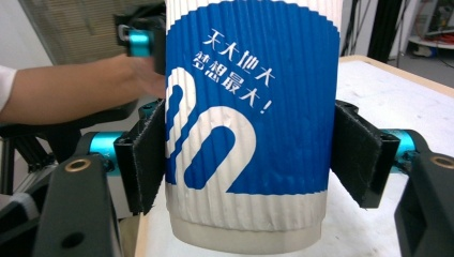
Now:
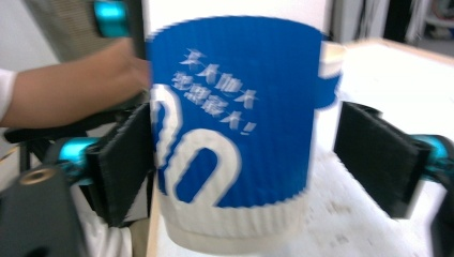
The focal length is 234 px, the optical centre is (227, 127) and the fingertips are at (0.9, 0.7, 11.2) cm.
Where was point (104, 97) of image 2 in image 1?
[107, 100]
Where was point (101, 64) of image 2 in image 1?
[106, 70]
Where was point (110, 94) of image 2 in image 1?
[114, 98]
